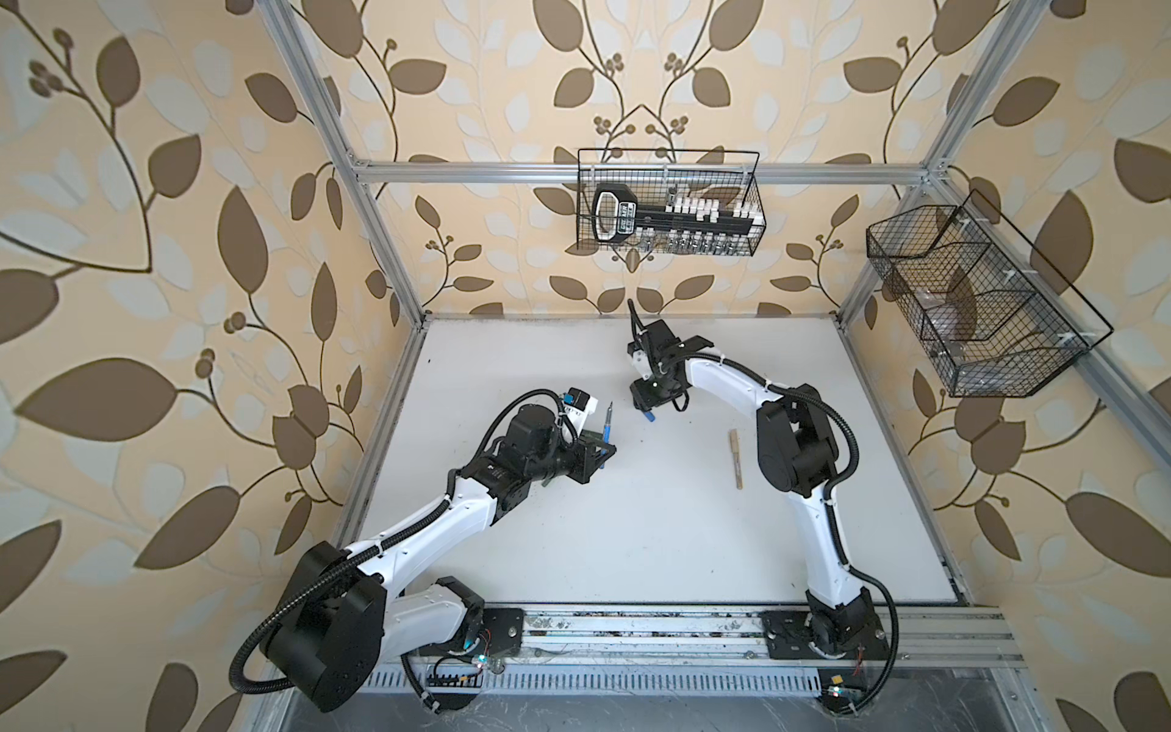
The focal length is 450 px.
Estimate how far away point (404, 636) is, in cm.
52.4
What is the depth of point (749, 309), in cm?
124.0
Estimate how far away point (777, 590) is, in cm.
81.6
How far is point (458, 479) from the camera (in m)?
0.590
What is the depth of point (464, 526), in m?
0.540
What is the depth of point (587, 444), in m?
0.716
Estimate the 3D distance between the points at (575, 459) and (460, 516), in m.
0.222
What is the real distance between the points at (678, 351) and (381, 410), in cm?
76.0
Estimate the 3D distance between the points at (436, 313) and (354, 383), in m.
0.351
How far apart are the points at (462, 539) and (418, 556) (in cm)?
7.5
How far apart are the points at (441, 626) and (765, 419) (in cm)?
52.3
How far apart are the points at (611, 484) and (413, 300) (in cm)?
73.2
